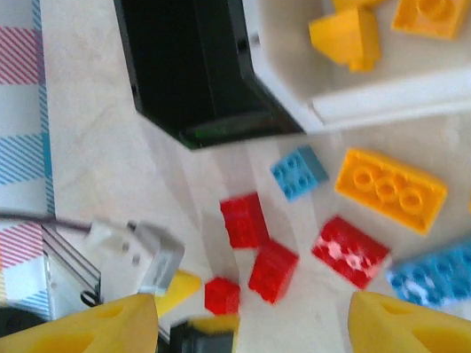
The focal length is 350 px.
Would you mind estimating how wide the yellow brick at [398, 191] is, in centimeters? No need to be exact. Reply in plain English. I'd estimate 3 cm.
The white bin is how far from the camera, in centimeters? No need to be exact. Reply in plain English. The white bin sits about 17 cm away.
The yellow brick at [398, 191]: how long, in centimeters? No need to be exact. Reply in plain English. Maybe 6 cm.
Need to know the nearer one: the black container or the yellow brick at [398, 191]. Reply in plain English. The yellow brick, I think.
